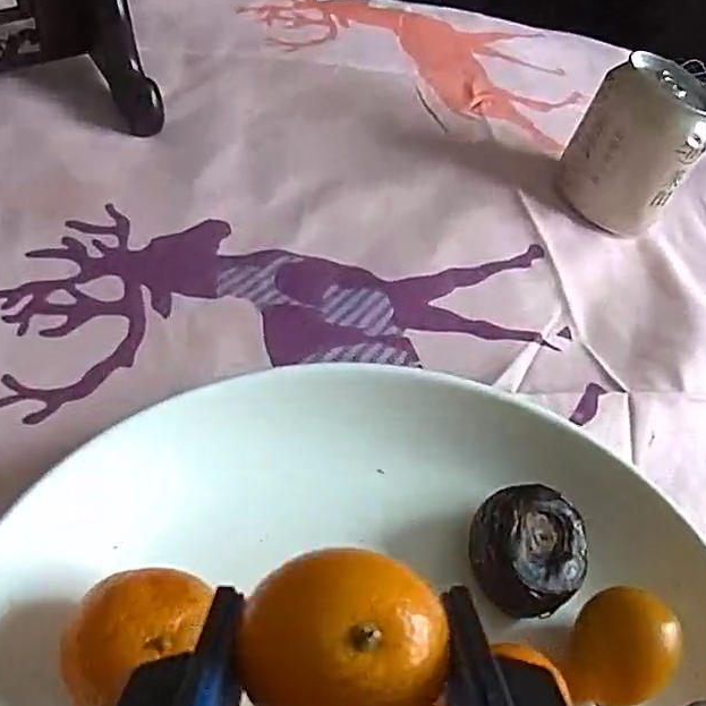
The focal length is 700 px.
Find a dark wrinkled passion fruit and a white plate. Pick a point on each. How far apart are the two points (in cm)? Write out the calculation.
Dark wrinkled passion fruit: pixel (530, 554), depth ≈ 20.2 cm
White plate: pixel (235, 477), depth ≈ 20.4 cm
Gap across the image ≈ 9.1 cm
Depth gap = 20.4 - 20.2 = 0.2 cm
Straight-line distance = sqrt(gap across the image^2 + depth gap^2) = sqrt(9.1^2 + 0.2^2) = 9.1 cm
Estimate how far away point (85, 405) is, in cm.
22.1
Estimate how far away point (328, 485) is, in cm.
21.8
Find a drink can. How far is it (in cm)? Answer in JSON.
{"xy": [651, 119], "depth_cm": 29.4}
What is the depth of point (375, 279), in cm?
28.4
